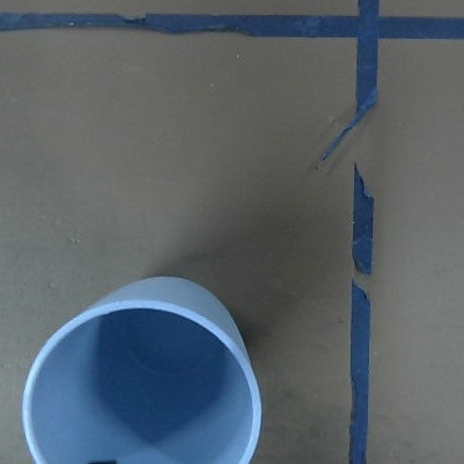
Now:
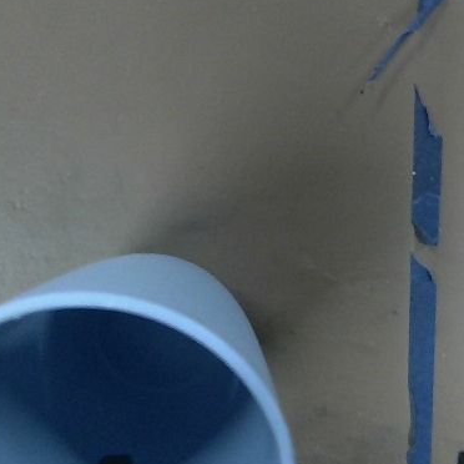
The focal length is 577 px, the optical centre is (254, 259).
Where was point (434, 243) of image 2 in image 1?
[368, 272]
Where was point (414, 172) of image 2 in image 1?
[354, 222]
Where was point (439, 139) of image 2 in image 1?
[371, 199]
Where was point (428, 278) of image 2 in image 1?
[364, 297]
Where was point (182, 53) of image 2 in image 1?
[193, 137]
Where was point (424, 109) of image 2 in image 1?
[361, 178]
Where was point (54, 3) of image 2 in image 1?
[104, 101]
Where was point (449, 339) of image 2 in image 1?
[380, 342]
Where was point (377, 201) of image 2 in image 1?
[328, 242]
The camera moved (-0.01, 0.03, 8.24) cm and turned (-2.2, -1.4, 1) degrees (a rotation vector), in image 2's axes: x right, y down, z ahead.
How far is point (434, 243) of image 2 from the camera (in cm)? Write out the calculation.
Match in image 1: (368, 272)
Lens distortion: small
Corrected for the turn = (368, 272) rotated by (2.2, 1.4, -1) degrees = (383, 248)
Shift in x = 383 - 434 = -51 px
Pixels from centre = 383 - 254 = 129 px
Depth = (focal length * move right - pixels from centre * move ahead) / shift = (577 * (-0.01) - 129 * 8.24) / (-51) = (-5.77 - 1062.96) / (-51) = -1068.73 / (-51) = 21.0 cm
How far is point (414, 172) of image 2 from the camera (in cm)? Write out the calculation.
Match in image 1: (354, 222)
Lens distortion: small
Corrected for the turn = (354, 222) rotated by (2.2, 1.4, -1) degrees = (368, 198)
Shift in x = 368 - 414 = -46 px
Pixels from centre = 368 - 254 = 114 px
Depth = (focal length * move right - pixels from centre * move ahead) / shift = (577 * (-0.01) - 114 * 8.24) / (-46) = (-5.77 - 939.36) / (-46) = -945.13 / (-46) = 20.5 cm
